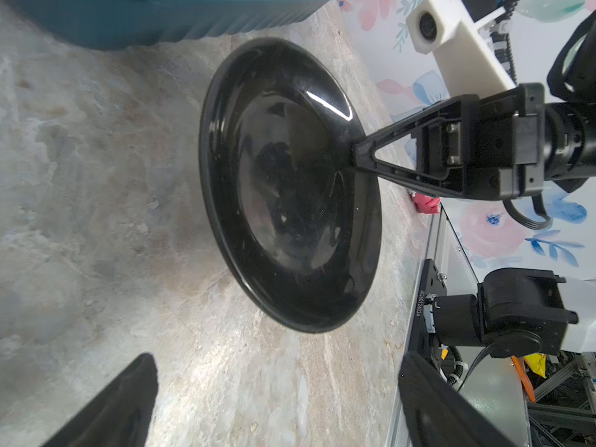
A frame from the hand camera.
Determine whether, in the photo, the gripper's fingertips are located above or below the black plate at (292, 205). below
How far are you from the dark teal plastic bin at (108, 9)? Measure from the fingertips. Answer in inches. approx. 6.4 inches
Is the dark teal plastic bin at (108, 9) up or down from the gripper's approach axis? up
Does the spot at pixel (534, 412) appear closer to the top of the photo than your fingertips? no
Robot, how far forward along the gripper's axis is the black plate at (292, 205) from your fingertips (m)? approx. 0.089 meters
